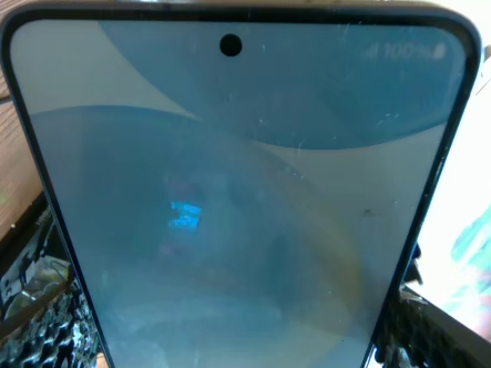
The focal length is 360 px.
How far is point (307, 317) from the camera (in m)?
0.084
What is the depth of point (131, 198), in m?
0.071
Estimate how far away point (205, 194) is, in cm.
7.0
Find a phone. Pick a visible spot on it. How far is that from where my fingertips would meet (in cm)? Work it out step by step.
Where the fingertips would meet: at (236, 296), depth ≈ 9.5 cm
Phone: at (241, 123), depth ≈ 6.3 cm
Forward = object depth − fingertip depth = 6.3 − 9.5 = -3.2 cm
Right of the fingertips ≈ 0.1 cm
Down from the fingertips ≈ -4.2 cm
Total distance = √(forward² + right² + down²) = √((-3.2)² + 0.1² + (-4.2)²) = 5.3 cm
